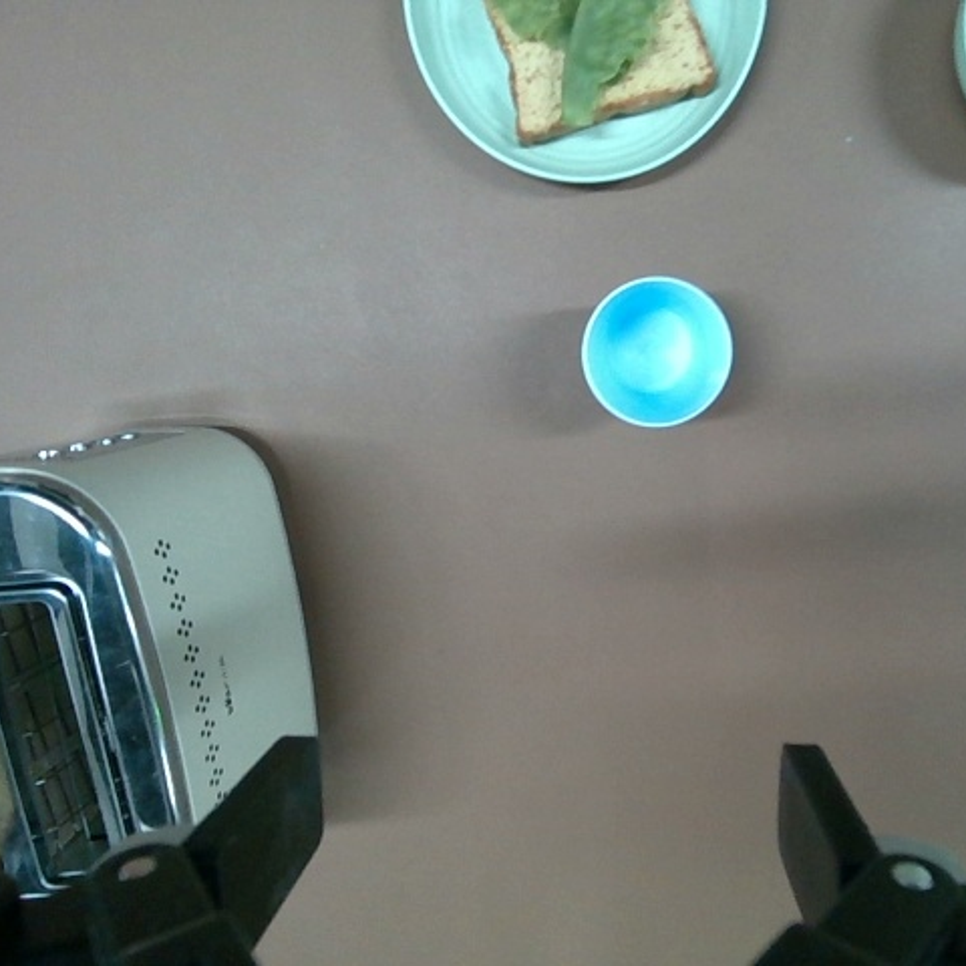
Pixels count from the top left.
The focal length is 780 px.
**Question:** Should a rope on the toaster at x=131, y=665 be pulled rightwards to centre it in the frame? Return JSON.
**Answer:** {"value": "yes"}

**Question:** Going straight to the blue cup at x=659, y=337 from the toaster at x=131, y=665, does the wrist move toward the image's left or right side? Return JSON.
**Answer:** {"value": "right"}

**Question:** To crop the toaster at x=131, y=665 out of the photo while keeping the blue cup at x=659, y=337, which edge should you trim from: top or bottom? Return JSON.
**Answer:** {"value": "bottom"}

